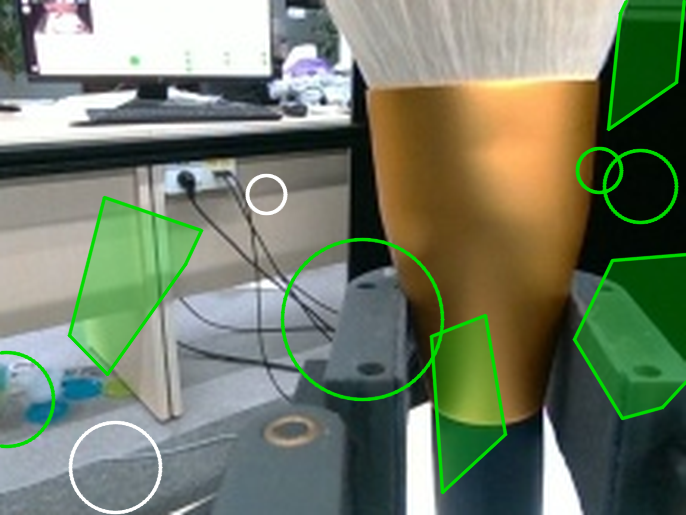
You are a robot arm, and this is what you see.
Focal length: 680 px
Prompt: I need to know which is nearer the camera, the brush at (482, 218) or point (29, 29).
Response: The brush at (482, 218).

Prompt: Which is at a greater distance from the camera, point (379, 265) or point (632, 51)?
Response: Point (379, 265).

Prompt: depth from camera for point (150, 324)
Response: 1.73 meters.

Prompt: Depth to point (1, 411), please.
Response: 1.85 meters.

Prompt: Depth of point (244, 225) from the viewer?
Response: 1.73 meters.

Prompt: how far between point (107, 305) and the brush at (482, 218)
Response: 1.67 meters.

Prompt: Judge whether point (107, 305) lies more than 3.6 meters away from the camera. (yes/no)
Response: No.

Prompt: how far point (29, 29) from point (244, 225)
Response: 0.67 meters.

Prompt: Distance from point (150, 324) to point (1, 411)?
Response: 0.48 meters.

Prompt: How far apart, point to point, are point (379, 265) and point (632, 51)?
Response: 0.65 meters.

